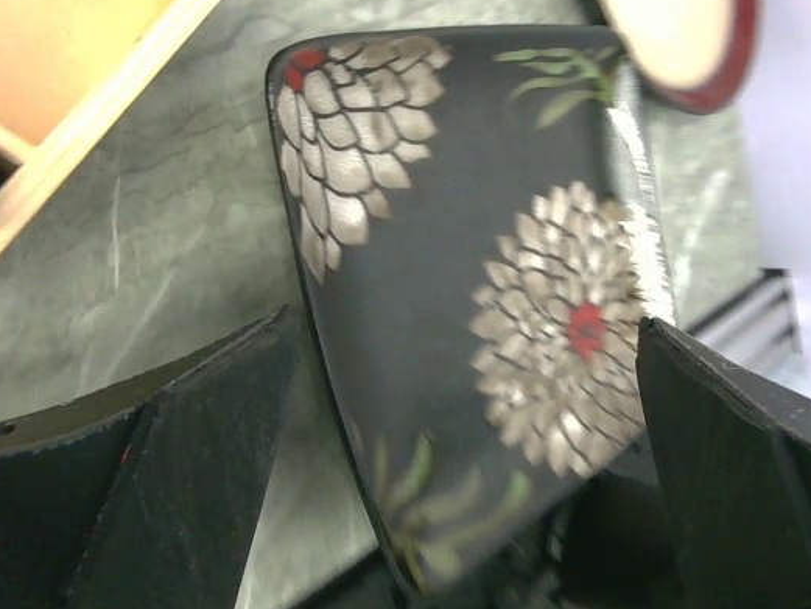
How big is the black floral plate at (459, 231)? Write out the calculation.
Real size ≈ 20.3 cm
Edges: (442, 29), (478, 562)
Size in pixels = sqrt((478 - 442)^2 + (562 - 29)^2) = 534 px
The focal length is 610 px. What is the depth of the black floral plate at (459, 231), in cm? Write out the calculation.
Distance from the camera = focal length * real size / size in pixels = 610 * 20.3 / 534 = 23.2 cm
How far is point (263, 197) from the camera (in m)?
0.20
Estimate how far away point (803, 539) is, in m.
0.07
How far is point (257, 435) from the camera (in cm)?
12.3
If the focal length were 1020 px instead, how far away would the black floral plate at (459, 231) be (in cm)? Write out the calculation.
Distance from the camera = focal length * real size / size in pixels = 1020 * 20.3 / 534 = 38.8 cm
